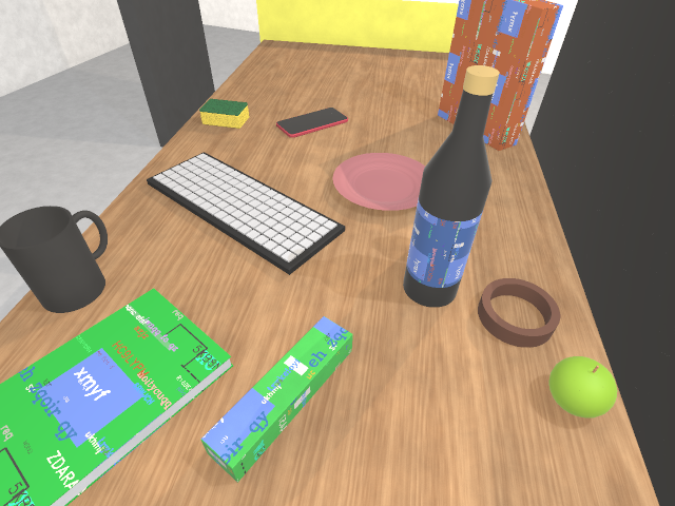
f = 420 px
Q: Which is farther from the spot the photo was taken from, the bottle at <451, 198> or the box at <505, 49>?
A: The box.
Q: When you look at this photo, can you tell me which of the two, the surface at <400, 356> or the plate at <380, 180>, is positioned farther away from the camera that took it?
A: The plate at <380, 180>.
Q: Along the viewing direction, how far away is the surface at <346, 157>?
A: 0.859 meters.
